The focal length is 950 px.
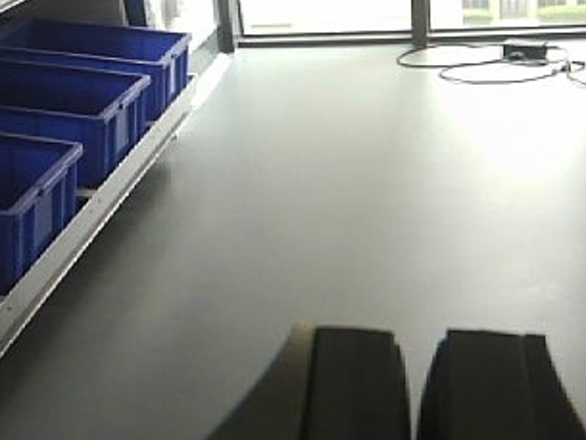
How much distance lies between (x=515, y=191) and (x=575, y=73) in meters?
0.863

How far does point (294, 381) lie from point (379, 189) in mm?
2447

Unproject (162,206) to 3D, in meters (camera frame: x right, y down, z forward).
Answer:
(-0.336, -0.036, 2.509)

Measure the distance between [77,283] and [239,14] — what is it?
204.4cm

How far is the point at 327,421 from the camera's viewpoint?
0.099 metres

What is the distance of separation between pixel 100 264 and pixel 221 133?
2.591 feet

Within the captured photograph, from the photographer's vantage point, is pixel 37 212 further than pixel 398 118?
No

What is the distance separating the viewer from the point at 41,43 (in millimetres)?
3179

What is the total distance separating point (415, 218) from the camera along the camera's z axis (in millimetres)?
2397

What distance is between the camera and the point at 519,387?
0.339 ft

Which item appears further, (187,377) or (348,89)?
(348,89)

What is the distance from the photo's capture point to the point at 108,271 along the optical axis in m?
2.206

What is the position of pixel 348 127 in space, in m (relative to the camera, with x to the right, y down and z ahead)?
(0.171, -0.285, 2.911)

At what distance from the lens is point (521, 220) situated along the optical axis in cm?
235.2

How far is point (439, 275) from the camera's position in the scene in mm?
2143

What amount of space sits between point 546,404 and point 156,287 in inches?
83.64

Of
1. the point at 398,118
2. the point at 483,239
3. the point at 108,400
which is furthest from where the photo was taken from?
the point at 398,118

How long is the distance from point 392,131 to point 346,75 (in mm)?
644

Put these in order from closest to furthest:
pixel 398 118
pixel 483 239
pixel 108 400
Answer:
1. pixel 108 400
2. pixel 483 239
3. pixel 398 118

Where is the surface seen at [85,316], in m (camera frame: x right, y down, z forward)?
(-0.425, 0.197, 2.028)

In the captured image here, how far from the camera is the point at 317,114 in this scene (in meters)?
3.063

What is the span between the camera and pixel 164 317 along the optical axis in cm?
208.9

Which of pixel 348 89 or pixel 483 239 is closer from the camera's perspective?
pixel 483 239
